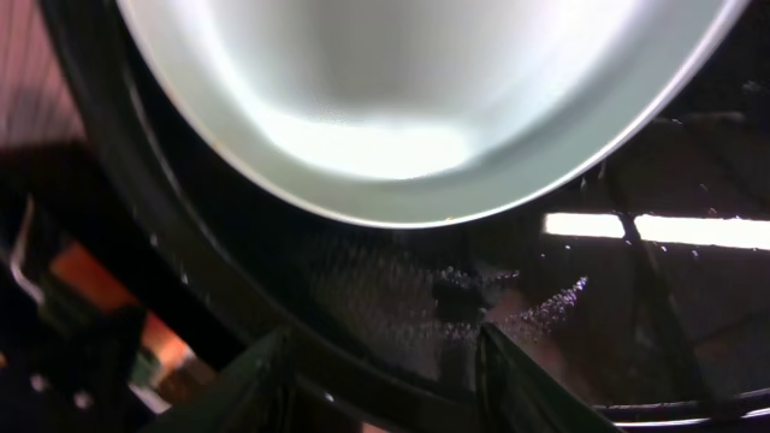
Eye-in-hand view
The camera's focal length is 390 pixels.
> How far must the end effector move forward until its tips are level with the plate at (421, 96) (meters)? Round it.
0.07
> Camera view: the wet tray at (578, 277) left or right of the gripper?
right
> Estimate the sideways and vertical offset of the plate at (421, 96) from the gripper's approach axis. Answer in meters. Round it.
0.01 to the right, 0.05 up
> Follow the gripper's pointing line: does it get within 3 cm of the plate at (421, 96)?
No
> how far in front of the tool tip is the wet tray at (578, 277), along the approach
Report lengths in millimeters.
56
